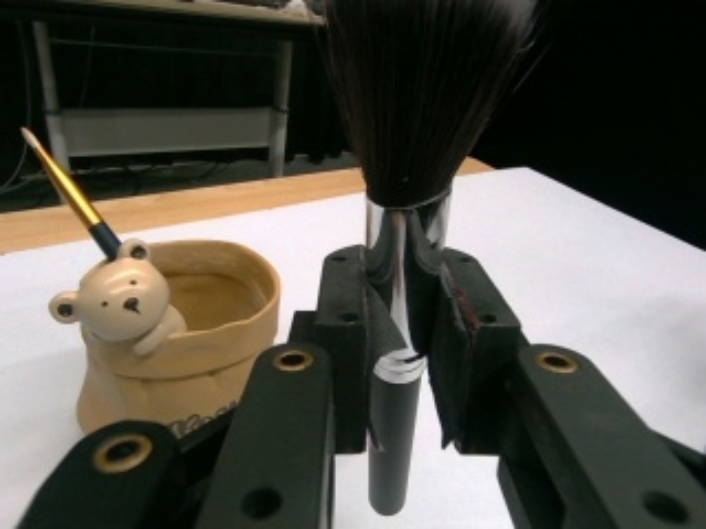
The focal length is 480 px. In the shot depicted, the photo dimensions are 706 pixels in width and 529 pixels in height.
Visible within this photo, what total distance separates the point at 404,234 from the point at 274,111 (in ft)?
5.956

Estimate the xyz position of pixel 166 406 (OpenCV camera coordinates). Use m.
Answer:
(-0.071, 0.054, 0.180)

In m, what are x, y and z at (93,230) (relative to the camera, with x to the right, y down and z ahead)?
(-0.103, -0.014, 0.189)

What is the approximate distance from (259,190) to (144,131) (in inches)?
51.11

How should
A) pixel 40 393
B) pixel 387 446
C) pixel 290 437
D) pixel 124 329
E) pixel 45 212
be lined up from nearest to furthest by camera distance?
pixel 290 437, pixel 387 446, pixel 124 329, pixel 40 393, pixel 45 212

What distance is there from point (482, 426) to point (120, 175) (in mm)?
2159

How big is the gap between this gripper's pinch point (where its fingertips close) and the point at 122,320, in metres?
0.090

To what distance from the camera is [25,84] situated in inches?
51.32

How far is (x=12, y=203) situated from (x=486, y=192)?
5.772 feet

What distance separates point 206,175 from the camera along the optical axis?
2.117m

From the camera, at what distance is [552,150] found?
125.1 cm

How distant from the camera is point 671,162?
0.957 metres

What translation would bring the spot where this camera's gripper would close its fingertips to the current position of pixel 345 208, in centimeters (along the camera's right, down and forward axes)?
(-1.6, -6.1, 34.1)

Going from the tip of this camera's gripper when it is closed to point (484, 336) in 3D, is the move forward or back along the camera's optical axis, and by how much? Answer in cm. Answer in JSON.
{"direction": "back", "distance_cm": 3.9}

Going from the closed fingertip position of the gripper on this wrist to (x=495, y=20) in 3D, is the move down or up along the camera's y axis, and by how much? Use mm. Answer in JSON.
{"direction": "up", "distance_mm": 41}

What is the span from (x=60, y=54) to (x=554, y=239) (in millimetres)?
1458

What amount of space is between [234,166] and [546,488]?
232.5 centimetres

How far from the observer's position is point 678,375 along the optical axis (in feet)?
1.059

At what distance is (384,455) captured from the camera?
108 mm

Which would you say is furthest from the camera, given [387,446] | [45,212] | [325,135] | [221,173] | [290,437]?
[325,135]

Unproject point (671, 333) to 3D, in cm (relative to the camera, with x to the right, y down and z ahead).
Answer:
(24.3, 5.3, 36.5)

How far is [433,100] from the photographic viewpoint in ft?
0.231

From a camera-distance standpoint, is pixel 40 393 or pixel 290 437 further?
pixel 40 393

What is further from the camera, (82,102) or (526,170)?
(82,102)

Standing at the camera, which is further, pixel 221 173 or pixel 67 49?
pixel 221 173

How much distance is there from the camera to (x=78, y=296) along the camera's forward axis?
0.150 metres

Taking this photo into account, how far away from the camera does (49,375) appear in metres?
0.238
